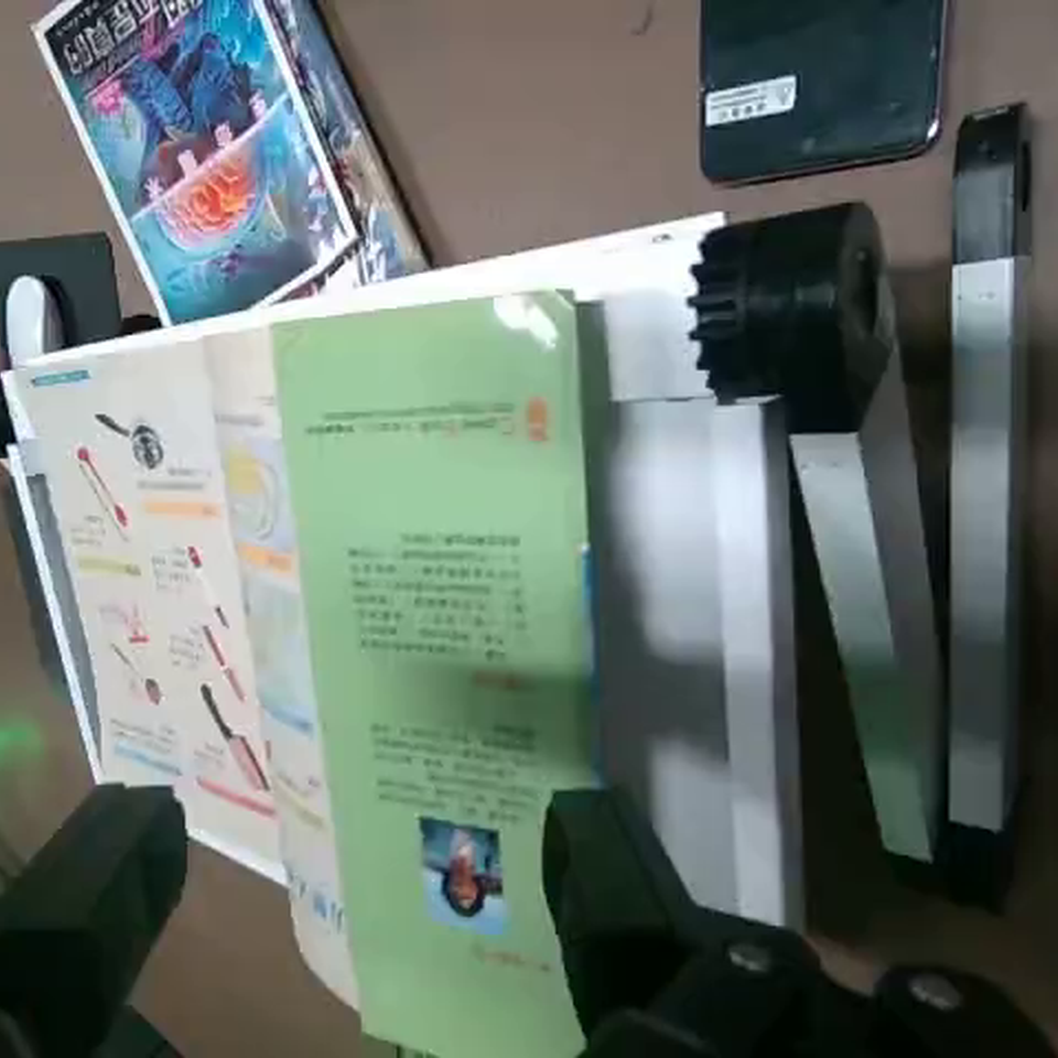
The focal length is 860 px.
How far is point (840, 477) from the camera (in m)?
0.192
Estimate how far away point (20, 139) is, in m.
0.634
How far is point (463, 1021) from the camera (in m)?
0.270
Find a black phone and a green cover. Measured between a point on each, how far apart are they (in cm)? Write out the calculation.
Black phone: pixel (814, 87), depth ≈ 27.4 cm
Green cover: pixel (430, 419), depth ≈ 22.2 cm
Difference across the image ≈ 17.1 cm
Depth difference = 27.4 - 22.2 = 5.2 cm
Straight-line distance = √(difference across the image² + depth difference²) = √(17.1² + 5.2²) = 17.9 cm
